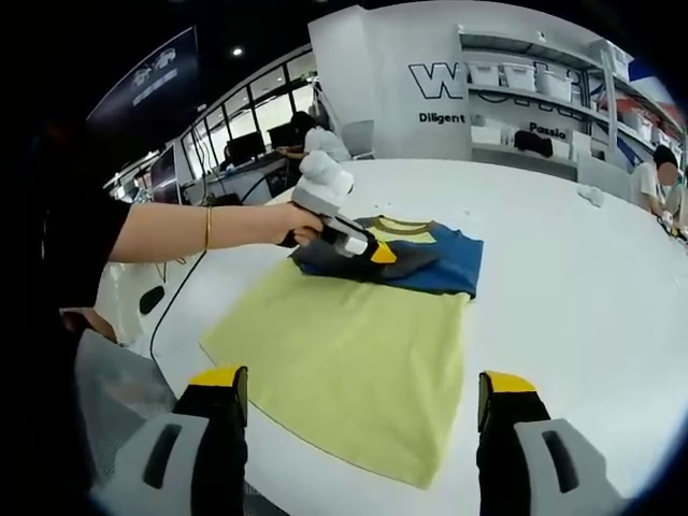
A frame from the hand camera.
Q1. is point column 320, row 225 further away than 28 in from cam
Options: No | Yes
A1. No

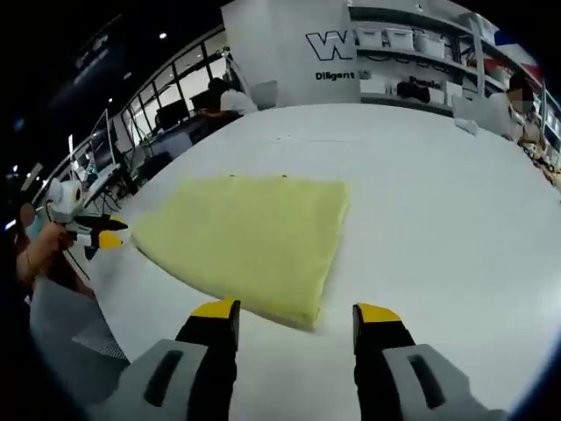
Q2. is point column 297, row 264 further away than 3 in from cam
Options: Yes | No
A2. Yes

